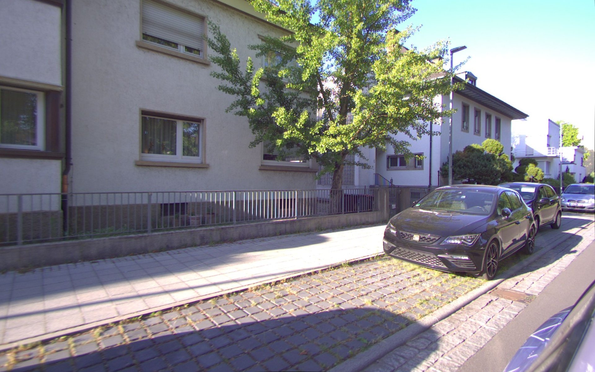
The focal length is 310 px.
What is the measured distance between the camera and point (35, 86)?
6275 millimetres

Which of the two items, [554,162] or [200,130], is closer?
[200,130]

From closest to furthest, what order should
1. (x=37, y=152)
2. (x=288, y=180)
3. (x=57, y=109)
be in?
1. (x=37, y=152)
2. (x=57, y=109)
3. (x=288, y=180)

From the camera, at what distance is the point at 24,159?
6189mm

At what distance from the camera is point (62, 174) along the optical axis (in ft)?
23.7

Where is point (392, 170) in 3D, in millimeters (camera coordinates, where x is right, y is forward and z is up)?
(7331, 22778, 884)

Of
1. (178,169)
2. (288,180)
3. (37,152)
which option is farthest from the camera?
(288,180)

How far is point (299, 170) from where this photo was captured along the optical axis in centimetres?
1209

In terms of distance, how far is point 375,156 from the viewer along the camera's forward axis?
865 inches

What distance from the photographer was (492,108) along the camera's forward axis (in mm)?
25783

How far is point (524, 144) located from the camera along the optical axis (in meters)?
41.7

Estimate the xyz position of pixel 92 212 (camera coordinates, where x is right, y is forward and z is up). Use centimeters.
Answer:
(-500, 766, -73)

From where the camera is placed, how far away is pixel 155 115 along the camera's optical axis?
28.7ft

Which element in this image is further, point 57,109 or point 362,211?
point 362,211

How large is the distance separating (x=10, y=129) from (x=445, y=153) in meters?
21.1

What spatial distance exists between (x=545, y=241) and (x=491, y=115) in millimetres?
22094

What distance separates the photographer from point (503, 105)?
85.1ft

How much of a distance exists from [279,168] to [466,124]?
59.5ft

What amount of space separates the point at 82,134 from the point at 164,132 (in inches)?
87.1

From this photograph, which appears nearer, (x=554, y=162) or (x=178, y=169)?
(x=178, y=169)

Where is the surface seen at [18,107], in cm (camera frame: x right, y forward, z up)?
(-608, 679, 158)

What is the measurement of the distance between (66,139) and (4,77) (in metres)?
1.62

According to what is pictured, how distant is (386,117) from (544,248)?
5.71 metres
